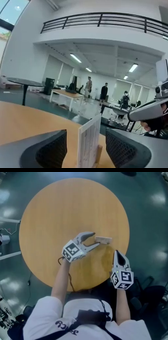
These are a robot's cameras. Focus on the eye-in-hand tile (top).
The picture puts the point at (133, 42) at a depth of 1.75 m.
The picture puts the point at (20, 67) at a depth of 3.15 m.
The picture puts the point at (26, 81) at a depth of 1.33 m.
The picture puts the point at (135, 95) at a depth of 4.50 m.
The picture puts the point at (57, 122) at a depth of 0.31 m.
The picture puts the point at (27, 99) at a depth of 2.25 m.
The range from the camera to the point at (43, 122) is 0.27 m.
